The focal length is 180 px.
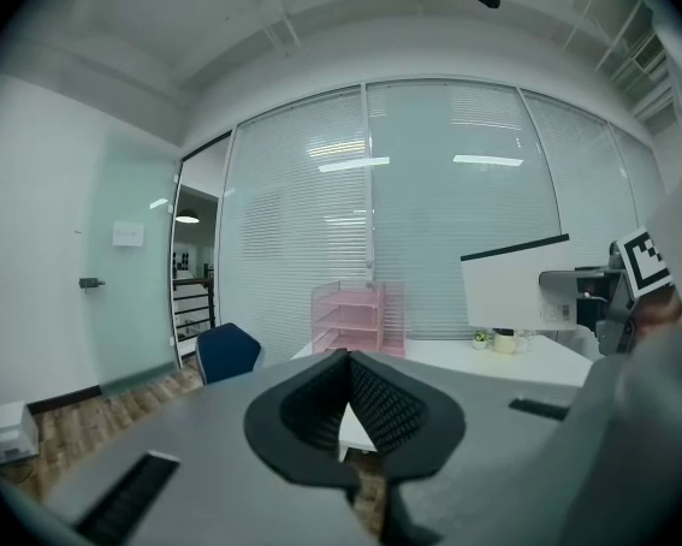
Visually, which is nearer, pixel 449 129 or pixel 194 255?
pixel 449 129

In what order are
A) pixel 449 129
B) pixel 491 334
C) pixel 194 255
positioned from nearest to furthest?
1. pixel 491 334
2. pixel 449 129
3. pixel 194 255

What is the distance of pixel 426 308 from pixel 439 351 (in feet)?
0.719

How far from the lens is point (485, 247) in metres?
0.746

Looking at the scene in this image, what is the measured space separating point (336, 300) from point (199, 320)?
2.337m

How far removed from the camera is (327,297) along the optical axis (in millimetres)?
657

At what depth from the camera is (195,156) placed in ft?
4.937

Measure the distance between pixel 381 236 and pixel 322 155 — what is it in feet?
2.106

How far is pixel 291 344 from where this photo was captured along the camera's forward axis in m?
1.050

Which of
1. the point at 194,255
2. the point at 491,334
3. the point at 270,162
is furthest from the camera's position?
the point at 194,255

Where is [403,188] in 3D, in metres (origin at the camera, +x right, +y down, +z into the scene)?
(0.326, -0.445, 0.863)

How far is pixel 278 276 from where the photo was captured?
3.530 ft

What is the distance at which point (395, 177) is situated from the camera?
87.4cm

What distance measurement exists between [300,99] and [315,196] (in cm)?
88.8

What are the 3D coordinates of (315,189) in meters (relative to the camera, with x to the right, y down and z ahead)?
(-0.153, -0.496, 1.012)

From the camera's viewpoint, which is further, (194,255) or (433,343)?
(194,255)

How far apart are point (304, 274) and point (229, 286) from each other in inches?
24.85

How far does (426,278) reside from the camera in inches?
32.76

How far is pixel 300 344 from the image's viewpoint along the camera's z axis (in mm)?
1033

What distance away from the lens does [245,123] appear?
120.8 centimetres

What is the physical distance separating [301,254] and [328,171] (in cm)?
52.3

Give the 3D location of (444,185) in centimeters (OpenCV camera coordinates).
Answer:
(53.6, -45.2, 80.2)

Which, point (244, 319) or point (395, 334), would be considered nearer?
point (395, 334)
